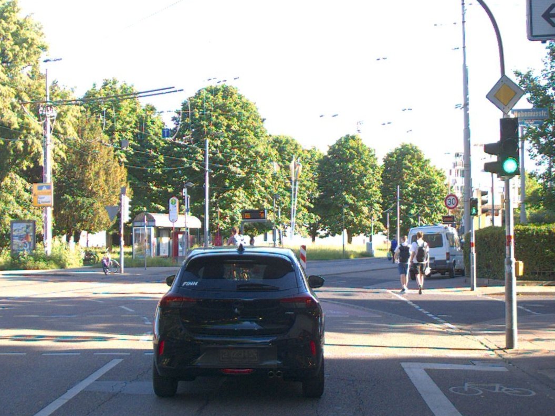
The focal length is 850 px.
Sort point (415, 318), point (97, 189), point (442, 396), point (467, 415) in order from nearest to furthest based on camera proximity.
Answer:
1. point (467, 415)
2. point (442, 396)
3. point (415, 318)
4. point (97, 189)

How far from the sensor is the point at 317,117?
3126cm

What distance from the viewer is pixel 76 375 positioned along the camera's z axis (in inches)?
374

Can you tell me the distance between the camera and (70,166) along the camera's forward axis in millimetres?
54750

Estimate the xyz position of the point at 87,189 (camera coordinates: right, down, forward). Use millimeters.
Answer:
(-12194, -1156, 54609)

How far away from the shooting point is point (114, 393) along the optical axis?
334 inches

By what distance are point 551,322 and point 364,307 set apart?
495 centimetres

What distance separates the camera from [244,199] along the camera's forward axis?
67.9 metres

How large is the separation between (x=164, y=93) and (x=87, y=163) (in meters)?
22.7

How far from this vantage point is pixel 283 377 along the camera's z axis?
777cm

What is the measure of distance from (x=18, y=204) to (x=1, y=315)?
3631cm

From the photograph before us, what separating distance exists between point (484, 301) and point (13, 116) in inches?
1393

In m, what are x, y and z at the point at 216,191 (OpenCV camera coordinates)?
(-4.81, -1.24, 67.31)

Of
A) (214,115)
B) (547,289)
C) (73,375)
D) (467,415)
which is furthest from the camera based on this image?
(214,115)

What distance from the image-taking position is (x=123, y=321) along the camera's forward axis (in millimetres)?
15837

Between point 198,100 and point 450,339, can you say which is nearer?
point 450,339

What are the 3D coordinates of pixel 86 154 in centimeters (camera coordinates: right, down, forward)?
(-1265, -336, 5654)

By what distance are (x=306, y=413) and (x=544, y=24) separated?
4947 mm

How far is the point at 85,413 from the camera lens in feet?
24.5

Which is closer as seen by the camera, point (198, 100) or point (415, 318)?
point (415, 318)

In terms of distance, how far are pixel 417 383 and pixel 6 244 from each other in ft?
158

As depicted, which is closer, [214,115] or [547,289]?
[547,289]

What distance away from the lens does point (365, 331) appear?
14467 millimetres
